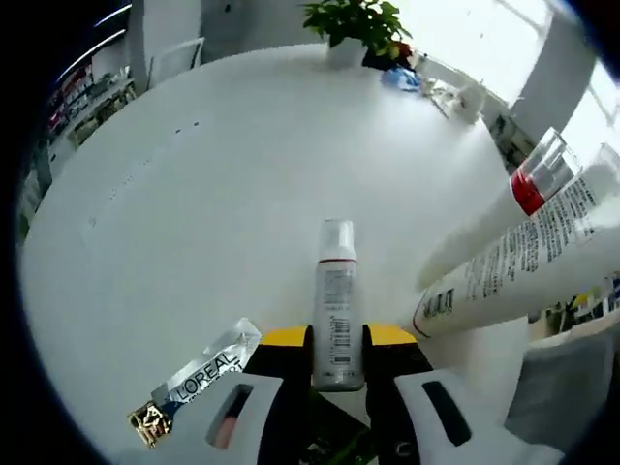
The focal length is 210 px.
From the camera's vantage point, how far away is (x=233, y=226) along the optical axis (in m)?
0.172

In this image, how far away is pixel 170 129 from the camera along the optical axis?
0.773 ft

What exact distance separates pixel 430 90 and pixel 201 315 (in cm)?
88.6

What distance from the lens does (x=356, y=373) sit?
3.37 inches

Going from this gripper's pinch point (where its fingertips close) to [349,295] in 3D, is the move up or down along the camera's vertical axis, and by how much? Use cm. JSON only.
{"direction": "up", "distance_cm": 2.0}

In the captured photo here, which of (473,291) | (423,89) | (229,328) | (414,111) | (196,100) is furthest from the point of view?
(423,89)

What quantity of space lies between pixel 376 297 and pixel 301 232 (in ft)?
0.280

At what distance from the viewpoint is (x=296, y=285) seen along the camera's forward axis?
15.7 centimetres

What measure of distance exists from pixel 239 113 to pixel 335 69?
0.449 meters

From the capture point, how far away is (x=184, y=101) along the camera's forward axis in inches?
11.63

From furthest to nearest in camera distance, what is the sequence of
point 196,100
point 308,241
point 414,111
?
point 414,111
point 196,100
point 308,241

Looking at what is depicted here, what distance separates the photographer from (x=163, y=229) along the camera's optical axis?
0.155m

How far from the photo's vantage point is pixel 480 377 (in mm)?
132

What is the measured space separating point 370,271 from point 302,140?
189mm

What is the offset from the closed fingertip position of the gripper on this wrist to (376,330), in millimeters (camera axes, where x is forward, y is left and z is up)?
(-27, -26, 2)

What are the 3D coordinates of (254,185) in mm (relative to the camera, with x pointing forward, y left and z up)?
(199, 79, 54)

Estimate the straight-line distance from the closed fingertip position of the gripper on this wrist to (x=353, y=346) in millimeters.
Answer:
34

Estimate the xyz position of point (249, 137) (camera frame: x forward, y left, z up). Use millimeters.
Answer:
(241, 110, 137)

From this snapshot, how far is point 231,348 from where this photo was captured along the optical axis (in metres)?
0.121

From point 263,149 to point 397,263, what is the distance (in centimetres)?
20.3

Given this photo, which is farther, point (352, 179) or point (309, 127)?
point (309, 127)

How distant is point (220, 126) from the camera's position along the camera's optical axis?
0.813 feet

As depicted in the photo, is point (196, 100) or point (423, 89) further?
point (423, 89)

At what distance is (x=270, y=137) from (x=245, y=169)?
2.80 inches

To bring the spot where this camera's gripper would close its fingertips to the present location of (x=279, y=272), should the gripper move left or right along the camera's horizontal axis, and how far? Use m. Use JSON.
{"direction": "left", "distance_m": 0.038}

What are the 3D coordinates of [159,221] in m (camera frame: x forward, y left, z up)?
(0.157, 0.177, 0.017)

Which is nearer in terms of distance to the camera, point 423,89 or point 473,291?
point 473,291
